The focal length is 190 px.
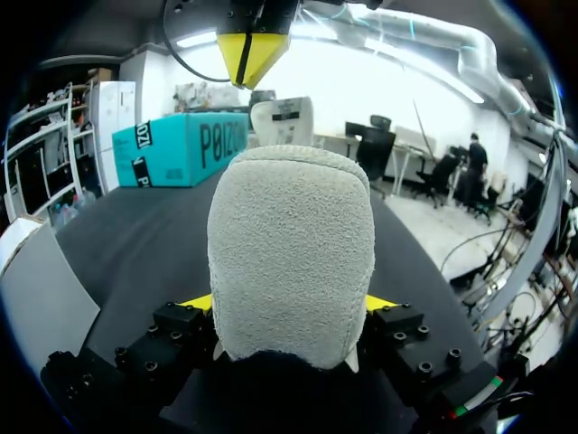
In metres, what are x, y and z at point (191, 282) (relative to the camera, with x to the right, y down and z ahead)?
(-0.093, 0.056, 0.155)

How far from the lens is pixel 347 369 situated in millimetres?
60

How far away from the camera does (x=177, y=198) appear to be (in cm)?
31.3

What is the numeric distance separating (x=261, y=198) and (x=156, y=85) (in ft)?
13.034

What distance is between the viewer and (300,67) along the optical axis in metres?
2.298

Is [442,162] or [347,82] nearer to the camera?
[442,162]

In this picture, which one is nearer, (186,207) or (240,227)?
(240,227)

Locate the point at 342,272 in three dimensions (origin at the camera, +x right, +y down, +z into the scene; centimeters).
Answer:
(1.7, 1.7, 6.0)

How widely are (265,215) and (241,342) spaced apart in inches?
1.97

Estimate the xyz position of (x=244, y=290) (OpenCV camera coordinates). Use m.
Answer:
(-0.016, 0.023, 0.062)

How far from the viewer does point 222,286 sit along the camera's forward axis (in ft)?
0.208

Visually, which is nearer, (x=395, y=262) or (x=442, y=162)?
(x=395, y=262)

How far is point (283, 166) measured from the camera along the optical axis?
6.1 cm

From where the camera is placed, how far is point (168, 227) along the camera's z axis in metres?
0.229

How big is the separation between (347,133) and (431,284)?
291.8 centimetres

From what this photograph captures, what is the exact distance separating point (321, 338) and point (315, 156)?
6.5 centimetres

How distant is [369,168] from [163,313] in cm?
238.3

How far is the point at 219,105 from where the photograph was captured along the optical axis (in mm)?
2357

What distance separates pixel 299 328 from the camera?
0.060 m

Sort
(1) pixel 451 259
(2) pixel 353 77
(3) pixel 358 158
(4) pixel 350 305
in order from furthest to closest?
(2) pixel 353 77, (3) pixel 358 158, (1) pixel 451 259, (4) pixel 350 305

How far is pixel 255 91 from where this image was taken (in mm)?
2242

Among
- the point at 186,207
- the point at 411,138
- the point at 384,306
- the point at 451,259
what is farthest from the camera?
the point at 411,138

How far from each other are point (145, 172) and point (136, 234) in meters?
0.231
